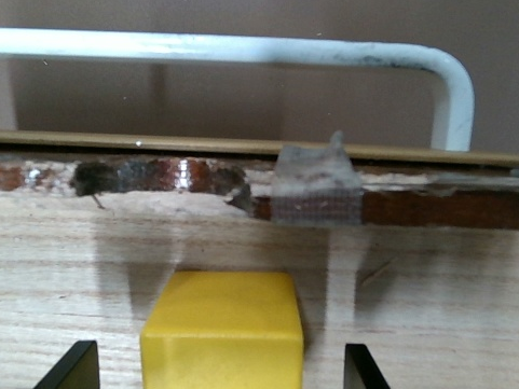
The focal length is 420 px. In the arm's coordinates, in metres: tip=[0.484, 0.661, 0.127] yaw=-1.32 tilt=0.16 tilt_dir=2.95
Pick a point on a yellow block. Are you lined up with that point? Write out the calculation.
Yellow block: at (222, 361)
Going straight down, the gripper lands at: (225, 353)
Error right in the picture ≈ 0.003 m
Error up in the picture ≈ 0.020 m
Picture right, in the arm's axes = (cos(yaw), sin(yaw)) = (cos(-1.32), sin(-1.32)) = (0.248, -0.969)
Picture up, in the arm's axes = (-sin(yaw), cos(yaw)) = (0.969, 0.248)
Move = error right · picture right + error up · picture up = 0.003 · (0.248, -0.969) + 0.020 · (0.969, 0.248) = (0.020, 0.002) m
Target = tip + move = (0.484, 0.661) + (0.020, 0.002) = (0.504, 0.663) m
Distance to move = √(0.020² + 0.002²) = 0.02010 m
Lined up (within 0.02 m)? 0.02010 ≥ 0.02, so no
